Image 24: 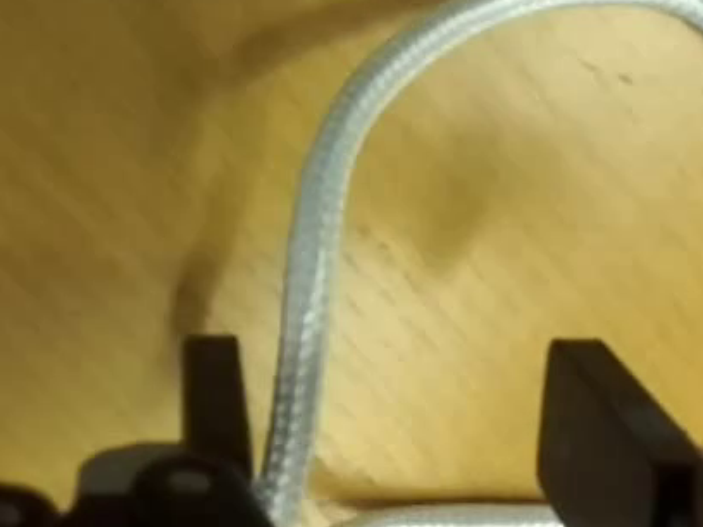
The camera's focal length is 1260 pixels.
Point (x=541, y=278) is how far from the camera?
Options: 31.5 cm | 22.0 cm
22.0 cm
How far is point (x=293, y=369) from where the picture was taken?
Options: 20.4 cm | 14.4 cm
20.4 cm
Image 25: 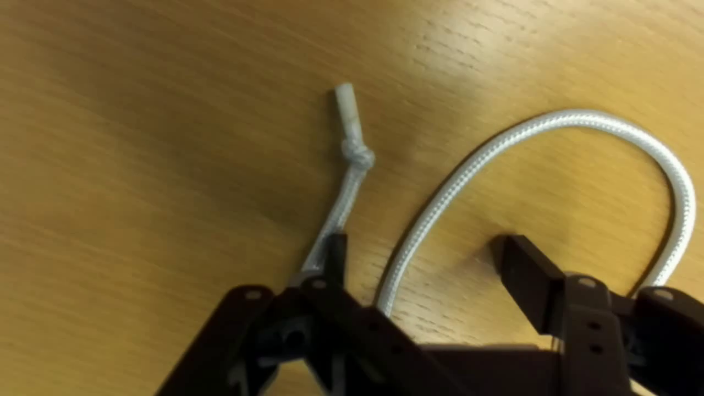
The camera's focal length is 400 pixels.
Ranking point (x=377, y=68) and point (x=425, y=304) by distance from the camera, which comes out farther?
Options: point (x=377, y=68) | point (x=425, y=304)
point (x=425, y=304)
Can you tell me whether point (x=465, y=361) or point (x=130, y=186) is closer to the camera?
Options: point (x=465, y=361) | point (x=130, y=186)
point (x=465, y=361)
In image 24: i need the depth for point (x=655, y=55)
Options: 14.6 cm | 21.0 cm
21.0 cm
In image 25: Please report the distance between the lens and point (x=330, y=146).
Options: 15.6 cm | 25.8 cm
15.6 cm
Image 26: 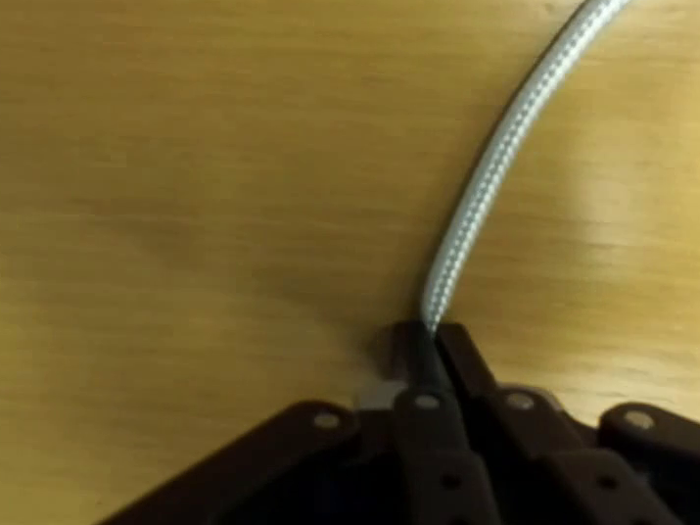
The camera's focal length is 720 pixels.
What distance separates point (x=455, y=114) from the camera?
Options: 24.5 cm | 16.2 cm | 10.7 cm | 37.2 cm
16.2 cm
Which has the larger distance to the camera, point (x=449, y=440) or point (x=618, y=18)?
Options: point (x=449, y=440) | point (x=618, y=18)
point (x=618, y=18)
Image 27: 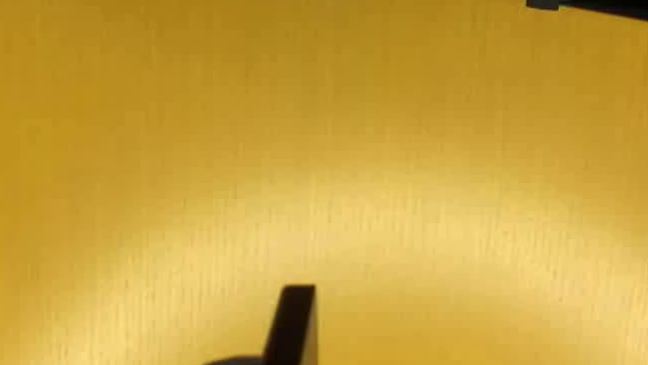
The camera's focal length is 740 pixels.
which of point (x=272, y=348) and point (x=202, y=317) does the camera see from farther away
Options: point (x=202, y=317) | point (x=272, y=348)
point (x=202, y=317)
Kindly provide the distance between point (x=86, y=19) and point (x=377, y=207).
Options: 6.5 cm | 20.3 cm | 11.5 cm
20.3 cm
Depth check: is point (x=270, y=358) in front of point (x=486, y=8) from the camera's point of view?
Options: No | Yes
Yes
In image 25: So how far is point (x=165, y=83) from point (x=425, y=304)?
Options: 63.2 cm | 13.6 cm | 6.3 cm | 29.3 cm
13.6 cm
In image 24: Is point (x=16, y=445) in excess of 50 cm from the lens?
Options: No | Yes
No
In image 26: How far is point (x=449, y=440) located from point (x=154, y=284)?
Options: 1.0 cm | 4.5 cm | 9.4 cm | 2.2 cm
9.4 cm
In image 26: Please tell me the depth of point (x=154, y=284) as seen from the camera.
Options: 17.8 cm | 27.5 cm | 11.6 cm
17.8 cm
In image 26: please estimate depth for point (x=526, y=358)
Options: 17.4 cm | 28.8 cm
17.4 cm
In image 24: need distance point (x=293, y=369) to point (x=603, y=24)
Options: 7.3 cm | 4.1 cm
7.3 cm
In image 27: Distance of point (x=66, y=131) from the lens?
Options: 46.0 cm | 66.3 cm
46.0 cm
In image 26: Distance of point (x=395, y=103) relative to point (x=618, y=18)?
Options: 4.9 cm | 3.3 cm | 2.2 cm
4.9 cm
